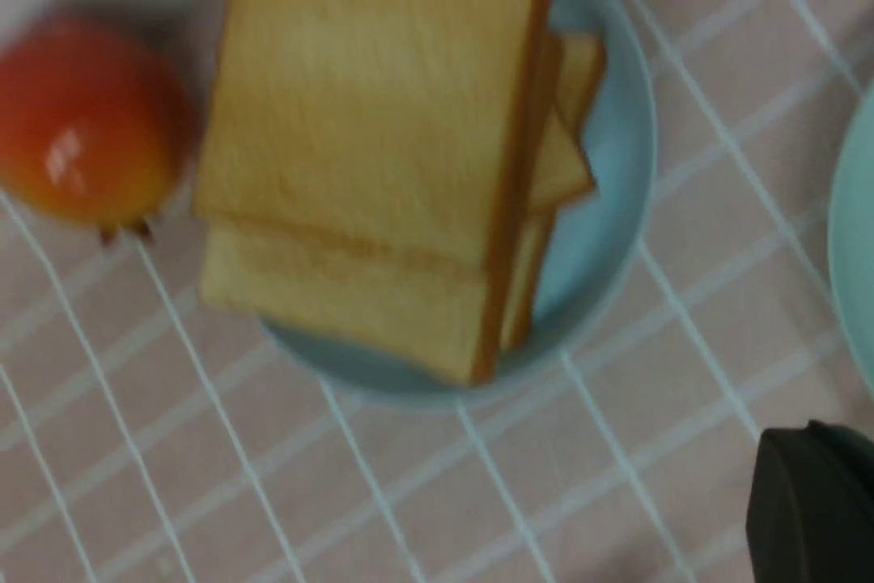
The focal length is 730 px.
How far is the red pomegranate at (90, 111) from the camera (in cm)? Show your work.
True size ≈ 7.6 cm
Edges: (43, 213), (127, 36)
Size in the image = √((127 − 43)² + (213 − 36)²) = 196 px
Distance = focal length × true size ÷ size in the image = 730 × 7.6 ÷ 196 = 28.3 cm
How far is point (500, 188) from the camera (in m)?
0.23
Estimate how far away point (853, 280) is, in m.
0.27
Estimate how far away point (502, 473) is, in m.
0.30
